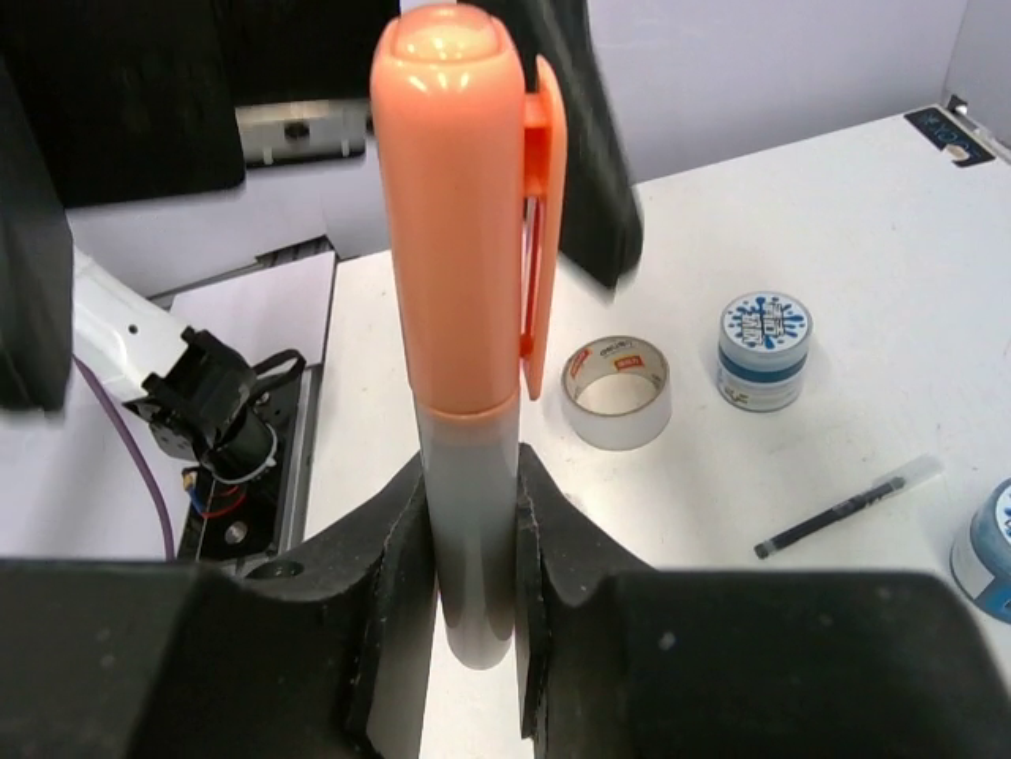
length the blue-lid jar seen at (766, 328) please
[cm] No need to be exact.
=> Estimated 9 cm.
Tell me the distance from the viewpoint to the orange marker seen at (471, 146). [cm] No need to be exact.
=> Estimated at 6 cm.
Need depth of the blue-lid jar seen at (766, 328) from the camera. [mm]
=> Maybe 447 mm.
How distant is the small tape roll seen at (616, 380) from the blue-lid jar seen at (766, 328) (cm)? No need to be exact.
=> Close to 13 cm.
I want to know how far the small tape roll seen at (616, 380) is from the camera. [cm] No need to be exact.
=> Approximately 54 cm.
